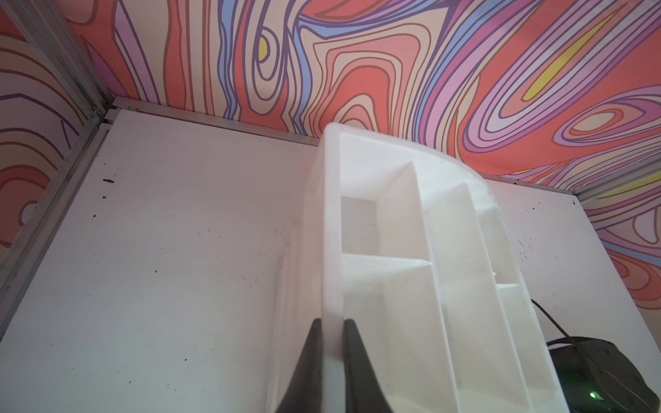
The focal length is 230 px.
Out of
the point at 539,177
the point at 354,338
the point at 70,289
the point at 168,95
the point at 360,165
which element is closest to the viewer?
the point at 354,338

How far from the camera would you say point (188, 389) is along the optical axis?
262mm

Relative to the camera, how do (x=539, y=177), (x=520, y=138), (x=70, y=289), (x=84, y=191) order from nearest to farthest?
(x=70, y=289) < (x=84, y=191) < (x=520, y=138) < (x=539, y=177)

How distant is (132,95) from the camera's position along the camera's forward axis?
0.406 m

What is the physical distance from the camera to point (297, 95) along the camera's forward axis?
418 mm

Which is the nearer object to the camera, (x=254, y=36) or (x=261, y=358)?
(x=261, y=358)

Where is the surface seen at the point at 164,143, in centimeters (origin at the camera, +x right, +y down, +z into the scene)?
(-27.4, -9.1, 37.8)

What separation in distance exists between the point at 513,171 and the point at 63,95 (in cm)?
94.0

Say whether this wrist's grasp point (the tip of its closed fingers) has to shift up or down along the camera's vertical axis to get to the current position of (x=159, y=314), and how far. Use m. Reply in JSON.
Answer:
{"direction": "down", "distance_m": 0.078}

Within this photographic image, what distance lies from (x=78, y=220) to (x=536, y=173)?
95.6cm

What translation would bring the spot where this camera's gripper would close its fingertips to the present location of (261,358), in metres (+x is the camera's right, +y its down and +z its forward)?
(-0.090, 0.135, 0.198)

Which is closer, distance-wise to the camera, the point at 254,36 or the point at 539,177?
the point at 254,36

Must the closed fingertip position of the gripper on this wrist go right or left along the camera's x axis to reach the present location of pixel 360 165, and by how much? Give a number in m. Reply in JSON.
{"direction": "right", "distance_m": 0.019}

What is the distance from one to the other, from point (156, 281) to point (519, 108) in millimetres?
673

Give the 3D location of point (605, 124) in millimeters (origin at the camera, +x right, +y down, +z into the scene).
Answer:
(584, -157, 491)

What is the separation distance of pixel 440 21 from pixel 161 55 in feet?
1.375

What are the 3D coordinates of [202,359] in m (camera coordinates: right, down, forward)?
(-0.155, 0.176, 0.276)

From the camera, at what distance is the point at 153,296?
0.288 metres

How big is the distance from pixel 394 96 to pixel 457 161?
1.029ft

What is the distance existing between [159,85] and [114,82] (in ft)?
0.234

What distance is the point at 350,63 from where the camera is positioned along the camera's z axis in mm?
376

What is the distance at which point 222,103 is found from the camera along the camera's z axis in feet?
1.397

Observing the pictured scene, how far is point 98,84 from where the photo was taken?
14.89 inches

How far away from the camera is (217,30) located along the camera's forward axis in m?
0.329

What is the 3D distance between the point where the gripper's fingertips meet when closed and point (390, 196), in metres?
0.100

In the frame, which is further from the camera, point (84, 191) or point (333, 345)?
point (84, 191)

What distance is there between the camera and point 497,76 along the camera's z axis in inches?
15.77
